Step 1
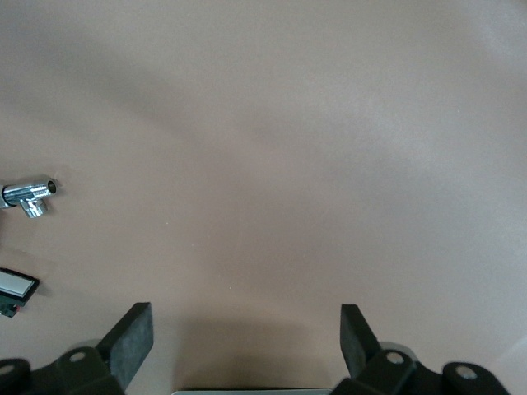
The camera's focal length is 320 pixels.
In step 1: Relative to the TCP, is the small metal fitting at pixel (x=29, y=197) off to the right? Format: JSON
{"value": false}
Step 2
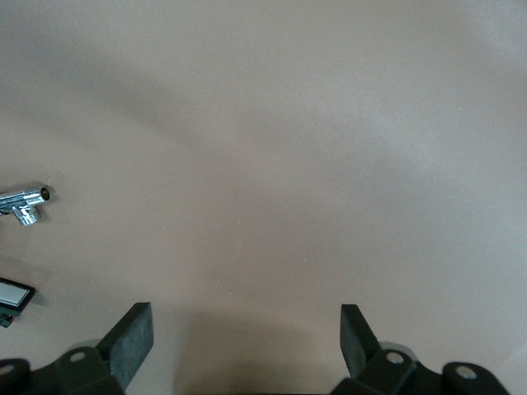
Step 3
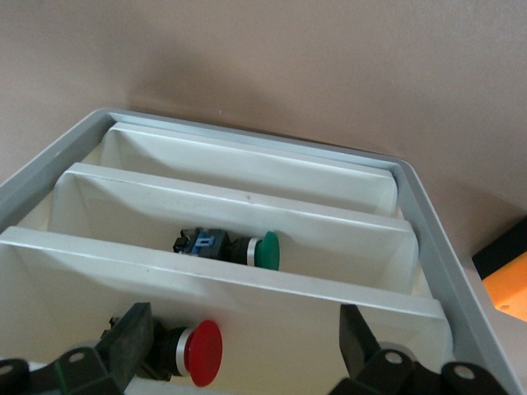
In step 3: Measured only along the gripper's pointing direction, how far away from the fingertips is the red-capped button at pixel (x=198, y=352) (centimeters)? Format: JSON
{"value_cm": 2.7}
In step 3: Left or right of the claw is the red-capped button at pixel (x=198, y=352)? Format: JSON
{"value": "left"}
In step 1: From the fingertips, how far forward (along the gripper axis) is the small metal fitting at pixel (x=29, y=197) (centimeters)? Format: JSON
{"value_cm": 17.5}
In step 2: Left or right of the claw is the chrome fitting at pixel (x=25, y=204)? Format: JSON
{"value": "left"}
